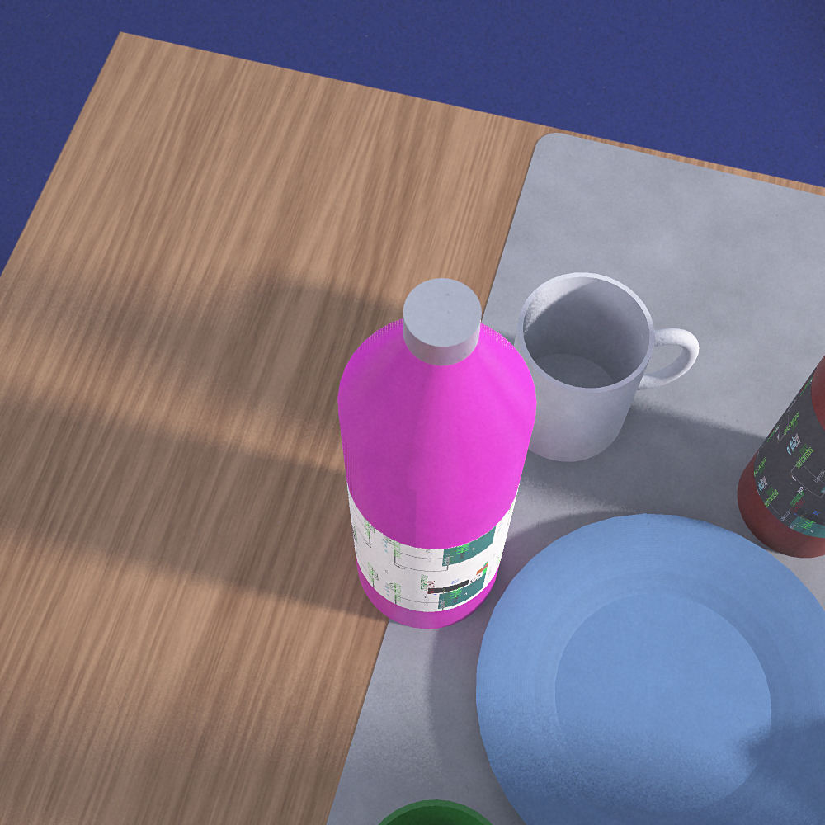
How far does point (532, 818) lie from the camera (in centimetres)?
65.3

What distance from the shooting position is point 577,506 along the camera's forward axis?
74.6 centimetres

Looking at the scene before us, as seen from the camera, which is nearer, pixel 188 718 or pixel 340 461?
pixel 188 718

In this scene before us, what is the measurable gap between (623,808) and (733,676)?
0.340 feet

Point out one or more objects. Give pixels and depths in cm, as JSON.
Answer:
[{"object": "plate", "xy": [656, 681], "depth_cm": 69.6}, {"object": "bottle", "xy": [433, 454], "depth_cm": 48.9}]

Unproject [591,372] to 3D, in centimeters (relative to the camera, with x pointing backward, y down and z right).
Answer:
(-78.2, -2.7, 11.9)

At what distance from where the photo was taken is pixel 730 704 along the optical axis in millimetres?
691

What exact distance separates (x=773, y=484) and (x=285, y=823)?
34.1cm

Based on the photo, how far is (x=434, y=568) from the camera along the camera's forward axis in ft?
1.970

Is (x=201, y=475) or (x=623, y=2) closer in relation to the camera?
(x=201, y=475)

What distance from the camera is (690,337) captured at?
2.305ft

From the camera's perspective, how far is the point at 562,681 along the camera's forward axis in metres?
0.696

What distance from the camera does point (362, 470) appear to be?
1.700ft

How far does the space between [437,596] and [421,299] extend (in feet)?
0.806

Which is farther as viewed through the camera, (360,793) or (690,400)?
(690,400)

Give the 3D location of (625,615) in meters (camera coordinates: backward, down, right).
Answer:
(-0.713, 0.123, 0.129)

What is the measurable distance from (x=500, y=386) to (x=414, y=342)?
0.179 feet

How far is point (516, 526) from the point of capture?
2.429 ft
